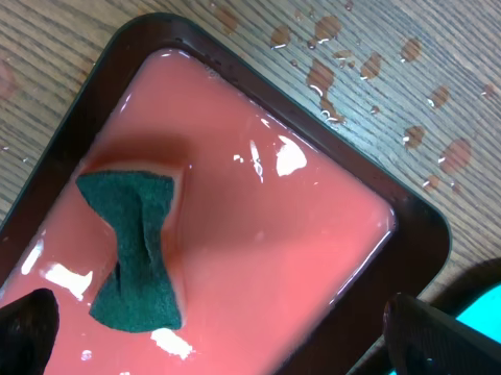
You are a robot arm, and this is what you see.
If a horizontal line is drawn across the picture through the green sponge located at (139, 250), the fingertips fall below it.
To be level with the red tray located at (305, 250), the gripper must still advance 95 millimetres.
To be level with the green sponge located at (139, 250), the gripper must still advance 68 millimetres.
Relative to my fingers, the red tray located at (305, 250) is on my right.
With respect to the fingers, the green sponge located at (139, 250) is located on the left.
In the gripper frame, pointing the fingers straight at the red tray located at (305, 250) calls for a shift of 50 millimetres to the right and 51 millimetres down.
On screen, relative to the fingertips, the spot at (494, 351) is lower.
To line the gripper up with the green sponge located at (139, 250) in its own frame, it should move 41 millimetres to the left and 31 millimetres down.
